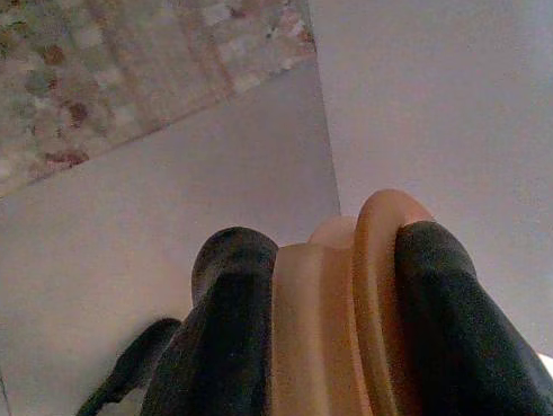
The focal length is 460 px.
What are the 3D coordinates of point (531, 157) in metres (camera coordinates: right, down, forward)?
(0.173, -0.034, 0.304)

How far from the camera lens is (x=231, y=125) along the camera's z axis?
623 millimetres

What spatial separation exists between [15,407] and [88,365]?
0.325 feet

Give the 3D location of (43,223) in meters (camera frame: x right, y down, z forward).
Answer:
(-0.291, 0.021, 0.587)

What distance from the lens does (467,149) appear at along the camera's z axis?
36.4 cm

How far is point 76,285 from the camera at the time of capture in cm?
59.5

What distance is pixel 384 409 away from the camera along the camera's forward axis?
0.062m

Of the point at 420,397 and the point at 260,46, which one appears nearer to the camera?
the point at 420,397

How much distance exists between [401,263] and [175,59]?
0.581 meters

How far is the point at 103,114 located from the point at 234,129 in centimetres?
16.6

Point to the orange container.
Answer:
(324, 379)

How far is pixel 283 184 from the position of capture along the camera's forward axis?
638 millimetres

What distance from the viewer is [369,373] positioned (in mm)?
66

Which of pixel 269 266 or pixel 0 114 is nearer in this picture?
pixel 269 266

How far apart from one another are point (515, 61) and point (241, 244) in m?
0.288

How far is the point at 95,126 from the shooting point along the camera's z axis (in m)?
0.593

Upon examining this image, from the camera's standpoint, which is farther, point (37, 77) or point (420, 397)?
point (37, 77)

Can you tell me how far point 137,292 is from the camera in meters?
0.609
